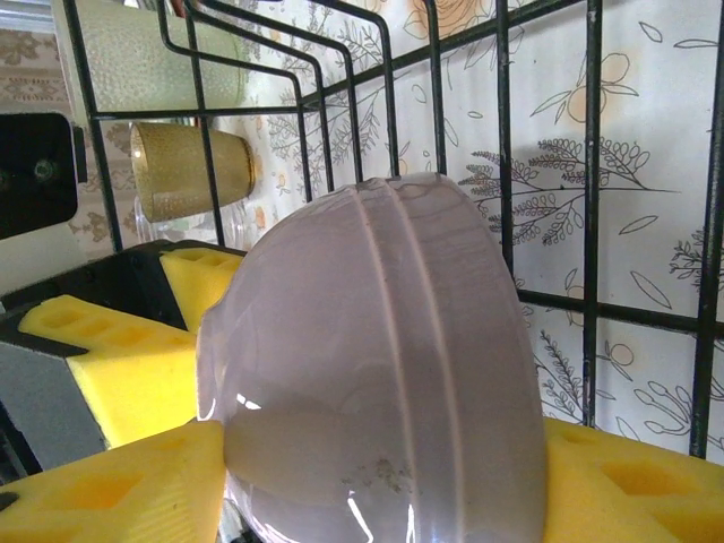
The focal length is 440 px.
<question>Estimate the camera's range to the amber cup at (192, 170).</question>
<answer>about 0.31 m</answer>
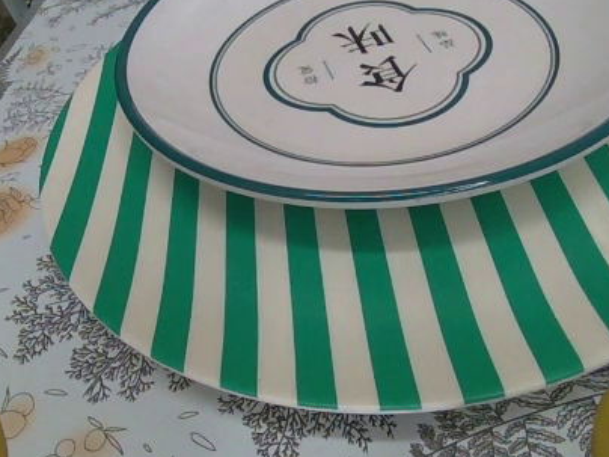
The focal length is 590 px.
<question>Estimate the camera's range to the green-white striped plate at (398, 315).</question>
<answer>about 0.16 m</answer>
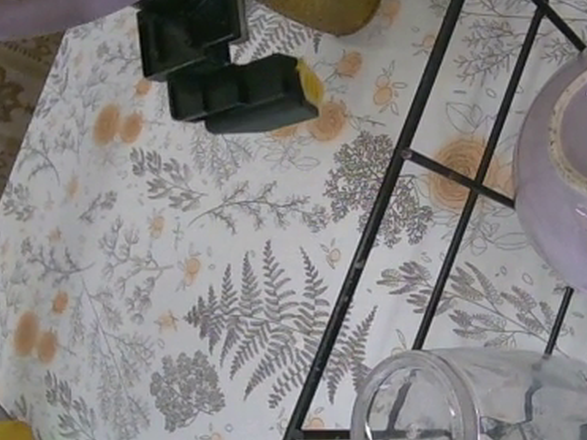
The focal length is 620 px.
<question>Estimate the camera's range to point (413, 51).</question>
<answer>about 0.37 m</answer>
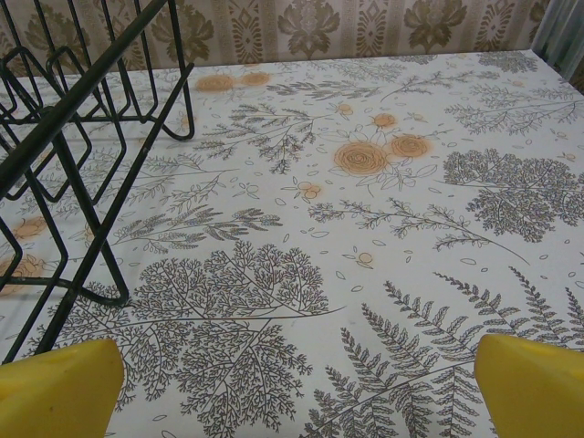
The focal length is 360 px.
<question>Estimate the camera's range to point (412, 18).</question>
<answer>about 0.40 m</answer>
